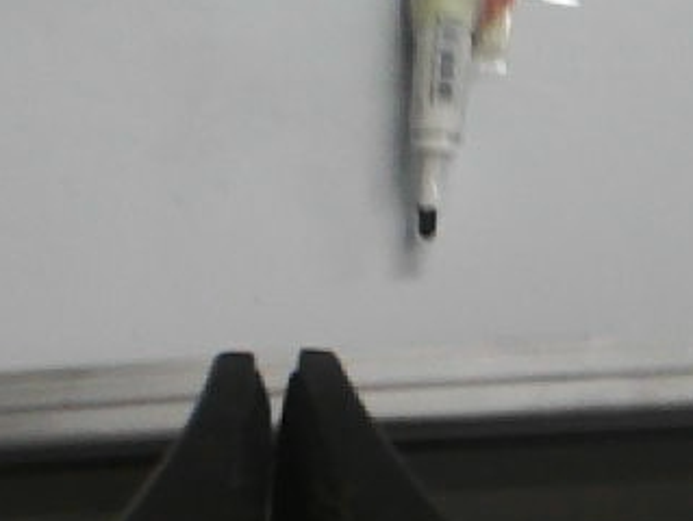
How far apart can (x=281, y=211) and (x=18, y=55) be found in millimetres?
88

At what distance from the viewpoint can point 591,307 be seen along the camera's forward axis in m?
0.298

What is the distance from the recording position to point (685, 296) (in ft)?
0.987

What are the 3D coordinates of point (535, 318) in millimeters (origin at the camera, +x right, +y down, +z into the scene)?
(50, 15, 296)

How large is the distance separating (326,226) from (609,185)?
80 mm

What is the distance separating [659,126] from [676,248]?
3.5 cm

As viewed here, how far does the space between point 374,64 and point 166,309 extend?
0.298 ft

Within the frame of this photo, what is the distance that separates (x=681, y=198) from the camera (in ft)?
1.002

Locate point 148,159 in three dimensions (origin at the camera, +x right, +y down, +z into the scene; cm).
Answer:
(-5.5, -2.8, 29.4)

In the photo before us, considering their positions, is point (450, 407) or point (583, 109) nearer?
point (450, 407)

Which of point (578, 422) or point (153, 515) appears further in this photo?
point (578, 422)

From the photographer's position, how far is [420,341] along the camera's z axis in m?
0.293

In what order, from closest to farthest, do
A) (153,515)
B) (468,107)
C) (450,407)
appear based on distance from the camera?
(153,515) → (450,407) → (468,107)

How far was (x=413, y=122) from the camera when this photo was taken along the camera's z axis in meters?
0.282

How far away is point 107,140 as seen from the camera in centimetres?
29.4

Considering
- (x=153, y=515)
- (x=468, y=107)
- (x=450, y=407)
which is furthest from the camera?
(x=468, y=107)

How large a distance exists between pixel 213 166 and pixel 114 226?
0.032m

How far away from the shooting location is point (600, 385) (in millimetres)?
290

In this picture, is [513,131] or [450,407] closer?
[450,407]

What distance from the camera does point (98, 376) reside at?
0.927ft

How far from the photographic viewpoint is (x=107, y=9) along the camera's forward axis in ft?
0.983

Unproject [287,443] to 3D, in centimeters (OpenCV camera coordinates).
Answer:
(-0.5, 1.6, 10.0)
